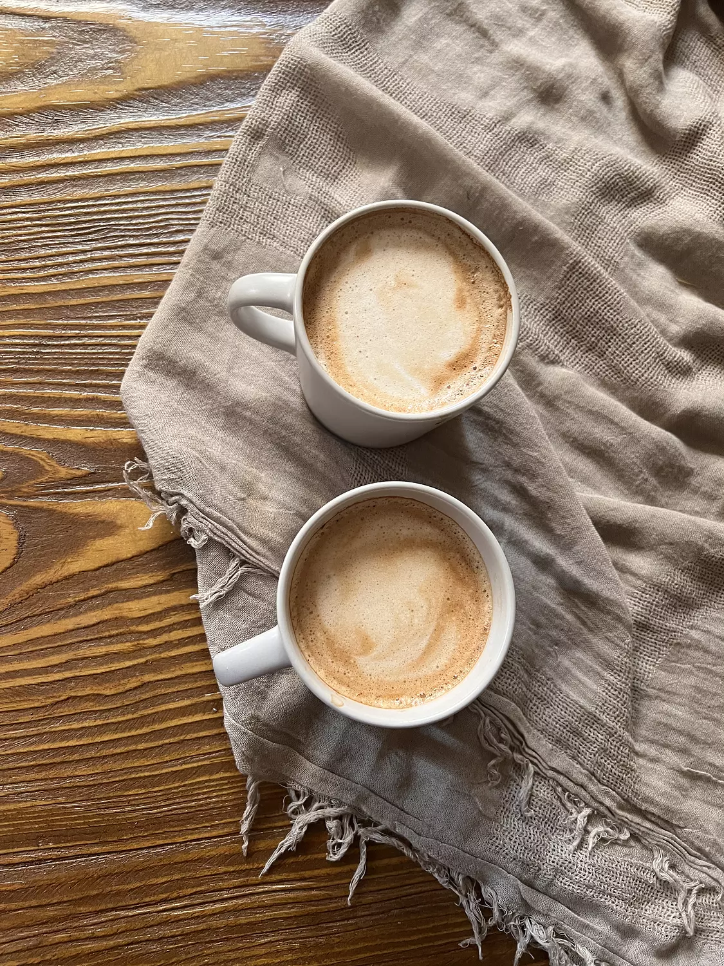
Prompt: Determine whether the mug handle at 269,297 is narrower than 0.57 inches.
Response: no

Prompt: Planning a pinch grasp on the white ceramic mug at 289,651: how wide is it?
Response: about 3.4 inches

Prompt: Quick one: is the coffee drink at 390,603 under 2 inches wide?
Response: no

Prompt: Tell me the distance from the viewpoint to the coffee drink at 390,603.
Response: about 15.3 inches

